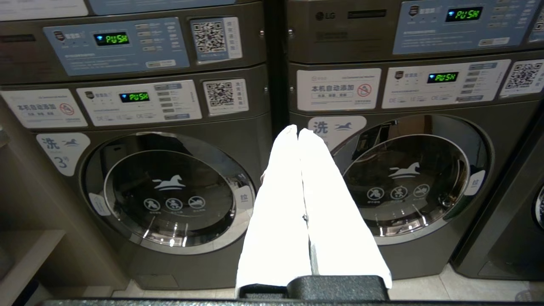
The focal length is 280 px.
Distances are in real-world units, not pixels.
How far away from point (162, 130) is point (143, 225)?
1.459 feet

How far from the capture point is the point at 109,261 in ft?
3.798

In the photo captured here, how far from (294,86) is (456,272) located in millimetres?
1177

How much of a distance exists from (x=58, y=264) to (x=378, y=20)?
1460mm

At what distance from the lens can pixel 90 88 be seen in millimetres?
660

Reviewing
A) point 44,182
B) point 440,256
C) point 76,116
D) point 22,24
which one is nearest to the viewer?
point 22,24

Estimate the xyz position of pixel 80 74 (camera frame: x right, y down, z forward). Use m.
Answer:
(-0.445, -0.190, 0.639)

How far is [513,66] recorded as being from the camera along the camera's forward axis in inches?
25.42

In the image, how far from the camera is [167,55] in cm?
61.7

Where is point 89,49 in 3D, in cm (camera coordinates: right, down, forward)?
(-40.1, -23.4, 60.4)

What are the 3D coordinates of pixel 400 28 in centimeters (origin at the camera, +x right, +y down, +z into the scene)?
(27.1, -26.9, 58.3)

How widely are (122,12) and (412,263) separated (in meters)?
1.292

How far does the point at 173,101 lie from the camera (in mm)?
685

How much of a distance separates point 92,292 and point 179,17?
1251mm

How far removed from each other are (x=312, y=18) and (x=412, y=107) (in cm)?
33.8

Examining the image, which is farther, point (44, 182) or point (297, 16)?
point (44, 182)

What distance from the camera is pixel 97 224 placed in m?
0.983

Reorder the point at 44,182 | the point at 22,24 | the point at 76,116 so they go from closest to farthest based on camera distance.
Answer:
the point at 22,24 < the point at 76,116 < the point at 44,182

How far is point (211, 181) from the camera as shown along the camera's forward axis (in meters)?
0.874

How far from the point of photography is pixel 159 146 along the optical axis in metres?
0.779

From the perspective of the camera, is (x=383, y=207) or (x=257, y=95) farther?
(x=383, y=207)

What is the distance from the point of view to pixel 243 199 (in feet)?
2.981

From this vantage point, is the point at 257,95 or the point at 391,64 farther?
the point at 257,95
